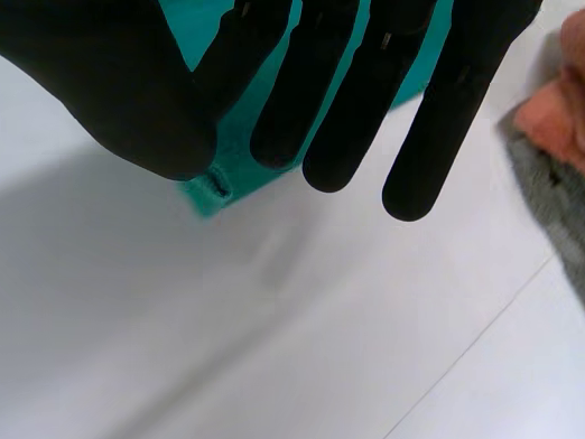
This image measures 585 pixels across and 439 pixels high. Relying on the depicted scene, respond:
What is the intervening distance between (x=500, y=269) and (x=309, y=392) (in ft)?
0.521

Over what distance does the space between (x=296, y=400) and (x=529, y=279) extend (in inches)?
7.41

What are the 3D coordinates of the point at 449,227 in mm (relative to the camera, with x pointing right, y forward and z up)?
(101, 290, -5)

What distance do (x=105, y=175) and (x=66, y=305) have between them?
6.1cm

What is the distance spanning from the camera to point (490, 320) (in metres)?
0.289

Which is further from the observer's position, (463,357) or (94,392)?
(463,357)

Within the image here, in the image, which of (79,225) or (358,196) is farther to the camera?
(358,196)

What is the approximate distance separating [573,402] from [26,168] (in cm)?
36.0

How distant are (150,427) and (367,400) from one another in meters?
0.113

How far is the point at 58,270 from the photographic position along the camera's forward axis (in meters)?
0.189

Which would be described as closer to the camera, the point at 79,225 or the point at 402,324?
the point at 79,225

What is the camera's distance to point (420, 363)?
26.1 centimetres

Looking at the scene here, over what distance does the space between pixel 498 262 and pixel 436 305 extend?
0.204ft

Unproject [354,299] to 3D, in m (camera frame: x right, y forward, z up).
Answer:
(0.034, 0.249, -0.044)

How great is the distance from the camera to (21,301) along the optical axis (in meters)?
0.181

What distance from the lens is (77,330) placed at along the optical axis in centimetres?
18.8

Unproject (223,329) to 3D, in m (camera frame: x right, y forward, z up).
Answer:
(-0.034, 0.215, -0.054)

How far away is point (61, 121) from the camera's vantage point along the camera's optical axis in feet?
0.657

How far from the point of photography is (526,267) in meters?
0.312

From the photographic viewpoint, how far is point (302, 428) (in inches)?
8.78

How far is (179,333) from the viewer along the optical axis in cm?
20.6
